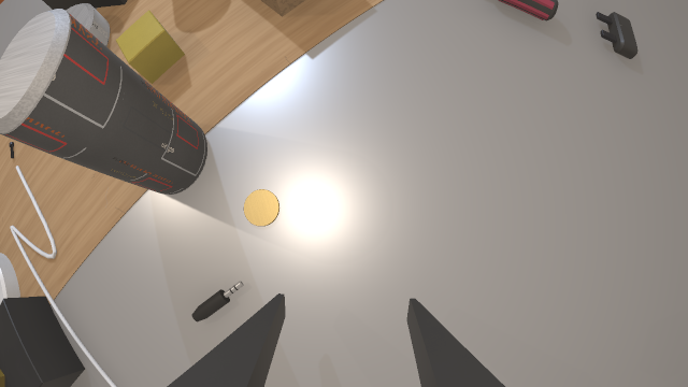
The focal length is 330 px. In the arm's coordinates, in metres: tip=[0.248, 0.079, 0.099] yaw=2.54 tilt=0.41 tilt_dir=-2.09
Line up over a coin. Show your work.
Coin: at (261, 207)
Spot straight below the gripper: (348, 299)
Offset right in the picture: about -0.054 m
Offset up in the picture: about 0.050 m
Picture right, in the arm's axes = (cos(yaw), sin(yaw)) = (cos(2.54), sin(2.54)) = (-0.824, 0.566)
Picture up, in the arm's axes = (-sin(yaw), cos(yaw)) = (-0.566, -0.824)
Move = offset right * picture right + offset up * picture up = -0.054 * (-0.824, 0.566) + 0.050 * (-0.566, -0.824) = (0.016, -0.072) m
Goal = tip + move = (0.248, 0.079) + (0.016, -0.072) = (0.264, 0.007) m
Distance to move = sqrt(0.016^2 + (-0.072)^2) = 0.074 m
Already lined up (within 0.02 m)? 0.074 >= 0.02, so no
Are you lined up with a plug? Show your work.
Plug: at (214, 302)
Spot straight below the gripper: (348, 299)
Offset right in the picture: about -0.078 m
Offset up in the picture: about -0.008 m
Picture right, in the arm's axes = (cos(yaw), sin(yaw)) = (cos(2.54), sin(2.54)) = (-0.824, 0.566)
Picture up, in the arm's axes = (-sin(yaw), cos(yaw)) = (-0.566, -0.824)
Move = offset right * picture right + offset up * picture up = -0.078 * (-0.824, 0.566) + (-0.008) * (-0.566, -0.824) = (0.069, -0.038) m
Goal = tip + move = (0.248, 0.079) + (0.069, -0.038) = (0.317, 0.041) m
Distance to move = sqrt(0.069^2 + (-0.038)^2) = 0.079 m
Lined up (within 0.02 m)? 0.079 >= 0.02, so no
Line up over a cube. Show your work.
Cube: at (150, 47)
Spot straight below the gripper: (348, 299)
Offset right in the picture: about -0.142 m
Offset up in the picture: about 0.155 m
Picture right, in the arm's axes = (cos(yaw), sin(yaw)) = (cos(2.54), sin(2.54)) = (-0.824, 0.566)
Picture up, in the arm's axes = (-sin(yaw), cos(yaw)) = (-0.566, -0.824)
Move = offset right * picture right + offset up * picture up = -0.142 * (-0.824, 0.566) + 0.155 * (-0.566, -0.824) = (0.029, -0.208) m
Goal = tip + move = (0.248, 0.079) + (0.029, -0.208) = (0.277, -0.129) m
Distance to move = sqrt(0.029^2 + (-0.208)^2) = 0.210 m
Already lined up (within 0.02 m)? 0.210 >= 0.02, so no
